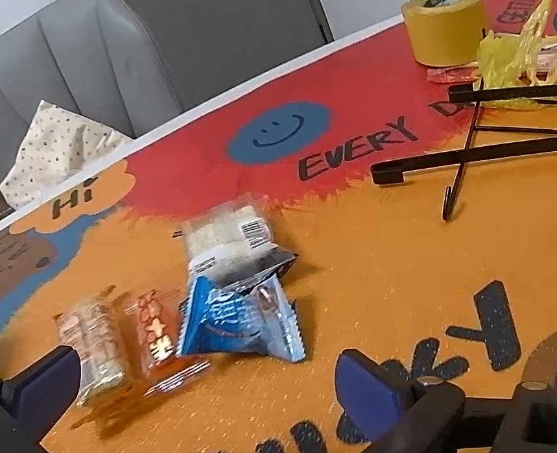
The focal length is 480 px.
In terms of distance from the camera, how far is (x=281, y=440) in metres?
0.205

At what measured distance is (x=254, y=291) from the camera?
9.80 inches

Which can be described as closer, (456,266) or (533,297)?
(533,297)

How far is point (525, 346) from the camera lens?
0.196m

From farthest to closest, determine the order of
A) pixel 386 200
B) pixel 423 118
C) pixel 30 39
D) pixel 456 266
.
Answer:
pixel 30 39 → pixel 423 118 → pixel 386 200 → pixel 456 266

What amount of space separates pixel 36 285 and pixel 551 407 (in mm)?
389

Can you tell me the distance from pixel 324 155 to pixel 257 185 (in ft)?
0.182

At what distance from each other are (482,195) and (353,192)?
0.283 feet

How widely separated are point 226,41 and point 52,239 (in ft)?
5.365

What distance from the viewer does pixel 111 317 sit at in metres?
0.280

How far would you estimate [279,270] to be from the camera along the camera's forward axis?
0.894 feet

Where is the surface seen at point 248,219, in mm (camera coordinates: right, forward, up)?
(-18, 294, 5)

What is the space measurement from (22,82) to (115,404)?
0.929 metres

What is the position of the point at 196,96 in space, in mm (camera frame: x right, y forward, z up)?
(-331, 1955, 545)

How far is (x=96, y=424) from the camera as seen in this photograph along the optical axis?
0.792 feet

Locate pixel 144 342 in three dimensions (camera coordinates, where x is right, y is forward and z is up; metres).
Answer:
(-0.072, 0.253, -0.064)

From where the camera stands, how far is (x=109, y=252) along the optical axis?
36.9 centimetres

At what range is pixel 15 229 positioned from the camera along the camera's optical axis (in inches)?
18.45

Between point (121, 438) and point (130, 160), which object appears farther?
point (130, 160)

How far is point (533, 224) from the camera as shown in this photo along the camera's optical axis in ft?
0.803

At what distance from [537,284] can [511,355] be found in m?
0.043

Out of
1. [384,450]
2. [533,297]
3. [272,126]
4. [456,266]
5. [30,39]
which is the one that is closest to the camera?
[384,450]

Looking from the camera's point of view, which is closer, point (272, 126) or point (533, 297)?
point (533, 297)
